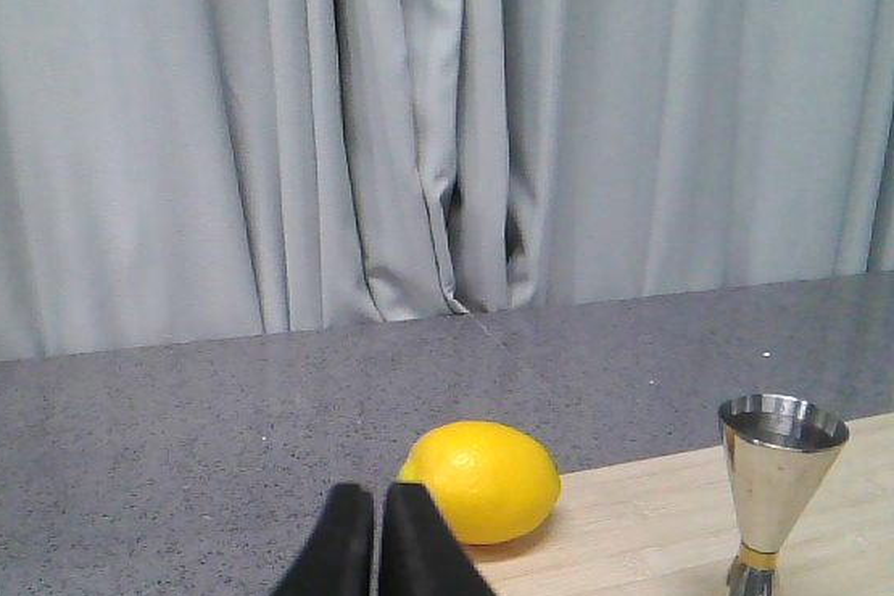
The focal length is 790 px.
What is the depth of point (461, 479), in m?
0.398
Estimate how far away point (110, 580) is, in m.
0.435
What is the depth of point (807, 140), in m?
0.833
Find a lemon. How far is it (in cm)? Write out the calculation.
Pixel: (492, 475)
Edge pixels: (436, 428), (535, 527)
Apparent size = sqrt((535 - 436)^2 + (527 - 428)^2) = 140 px
Physical size ≈ 7.1 cm
Depth = focal length * physical size / apparent size = 790 * 7.1 / 140 = 40.1 cm
